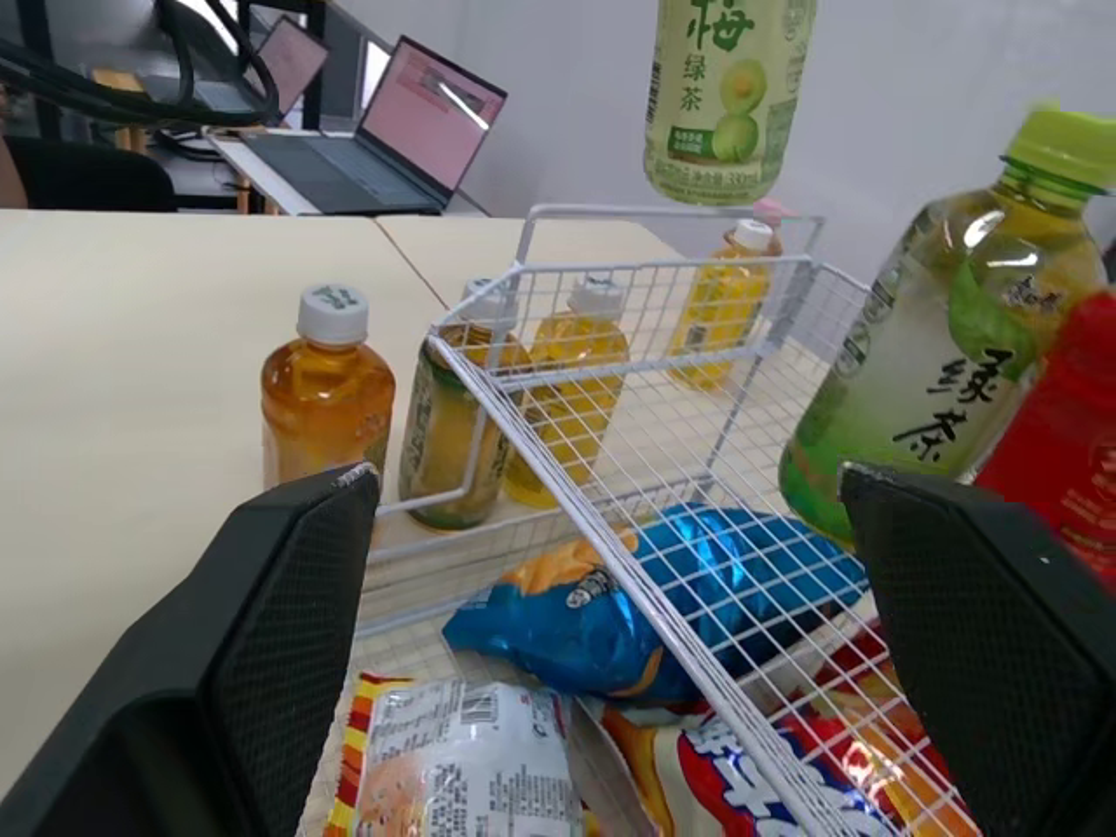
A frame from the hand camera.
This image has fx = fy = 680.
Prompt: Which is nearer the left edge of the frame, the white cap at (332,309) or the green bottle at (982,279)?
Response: the white cap

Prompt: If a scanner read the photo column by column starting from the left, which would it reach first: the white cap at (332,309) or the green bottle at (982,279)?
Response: the white cap

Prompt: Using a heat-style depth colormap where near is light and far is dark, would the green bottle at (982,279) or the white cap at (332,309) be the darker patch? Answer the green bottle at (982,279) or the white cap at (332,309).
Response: the white cap

